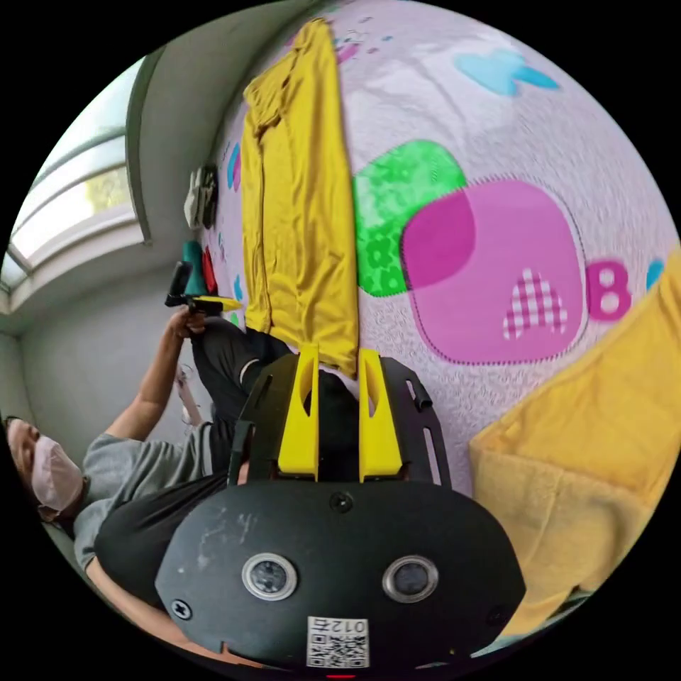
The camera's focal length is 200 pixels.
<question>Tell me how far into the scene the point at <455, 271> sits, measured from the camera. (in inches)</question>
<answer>5.1 inches or so.</answer>
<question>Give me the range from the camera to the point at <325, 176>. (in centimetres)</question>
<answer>Maybe 17.2 centimetres.</answer>
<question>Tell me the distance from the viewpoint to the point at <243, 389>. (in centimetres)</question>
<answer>The camera is 44.0 centimetres from the point at <243, 389>.</answer>
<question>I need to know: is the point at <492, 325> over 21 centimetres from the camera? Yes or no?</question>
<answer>no</answer>
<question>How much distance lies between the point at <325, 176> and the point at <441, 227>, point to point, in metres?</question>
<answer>Roughly 0.143 metres in a straight line.</answer>
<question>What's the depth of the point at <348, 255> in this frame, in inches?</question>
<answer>The camera is 7.4 inches from the point at <348, 255>.</answer>
